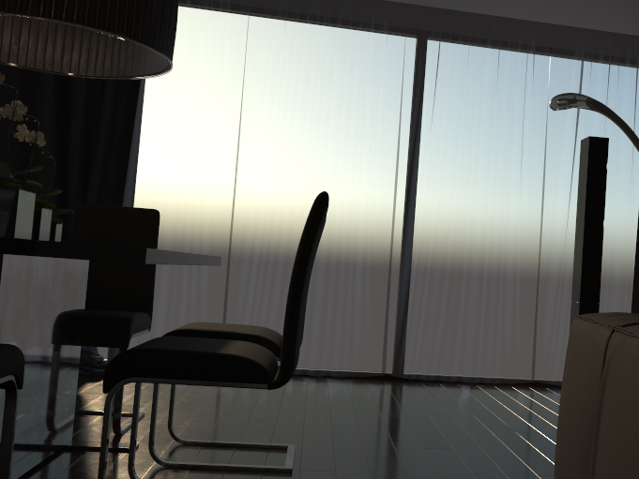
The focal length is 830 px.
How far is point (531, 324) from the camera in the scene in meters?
5.83

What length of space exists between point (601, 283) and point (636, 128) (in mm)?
1214

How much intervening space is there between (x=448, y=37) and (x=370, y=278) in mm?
1818

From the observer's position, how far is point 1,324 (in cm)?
249

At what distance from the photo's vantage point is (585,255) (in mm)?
2769

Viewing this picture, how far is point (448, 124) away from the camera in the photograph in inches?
230

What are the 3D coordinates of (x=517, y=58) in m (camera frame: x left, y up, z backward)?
(-1.44, 1.33, -5.89)

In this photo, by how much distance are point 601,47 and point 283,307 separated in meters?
3.03

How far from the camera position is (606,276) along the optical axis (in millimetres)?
5894

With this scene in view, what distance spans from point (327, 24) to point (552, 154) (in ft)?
6.09

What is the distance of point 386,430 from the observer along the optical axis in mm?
3901

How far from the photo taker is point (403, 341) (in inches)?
225

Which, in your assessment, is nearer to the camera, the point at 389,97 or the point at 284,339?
the point at 284,339

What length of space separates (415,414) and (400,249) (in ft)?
5.39

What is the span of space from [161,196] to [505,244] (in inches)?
94.5

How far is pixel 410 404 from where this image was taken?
4.72m

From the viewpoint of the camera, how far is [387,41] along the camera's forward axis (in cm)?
575

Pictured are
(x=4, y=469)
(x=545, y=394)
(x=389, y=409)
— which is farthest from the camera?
(x=545, y=394)

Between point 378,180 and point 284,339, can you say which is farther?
point 378,180

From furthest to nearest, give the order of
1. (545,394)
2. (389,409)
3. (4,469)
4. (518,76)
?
(518,76), (545,394), (389,409), (4,469)

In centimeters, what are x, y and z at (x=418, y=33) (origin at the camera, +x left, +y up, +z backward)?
(-71, 147, -581)

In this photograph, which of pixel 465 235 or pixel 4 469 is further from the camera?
pixel 465 235

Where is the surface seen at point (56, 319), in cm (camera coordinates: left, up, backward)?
(90, -28, -300)
